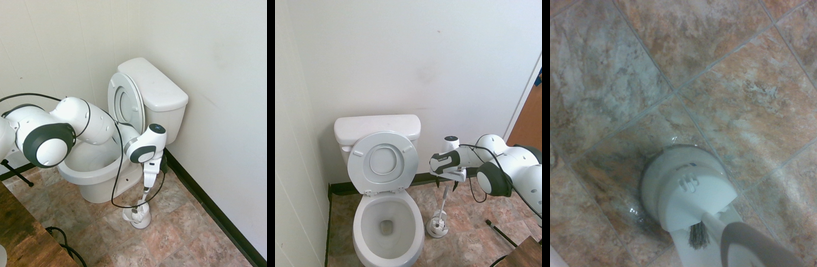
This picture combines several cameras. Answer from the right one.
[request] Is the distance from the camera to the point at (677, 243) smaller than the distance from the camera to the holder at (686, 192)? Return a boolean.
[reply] false
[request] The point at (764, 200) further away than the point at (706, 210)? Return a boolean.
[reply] true
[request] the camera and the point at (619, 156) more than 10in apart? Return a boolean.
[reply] true
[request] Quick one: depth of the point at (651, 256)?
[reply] 20.8in
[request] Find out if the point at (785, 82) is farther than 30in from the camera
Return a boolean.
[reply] false
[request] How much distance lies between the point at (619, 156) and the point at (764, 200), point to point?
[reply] 9.5in
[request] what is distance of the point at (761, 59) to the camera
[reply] 21.4in
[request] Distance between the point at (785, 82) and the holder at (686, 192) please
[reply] 11.3in
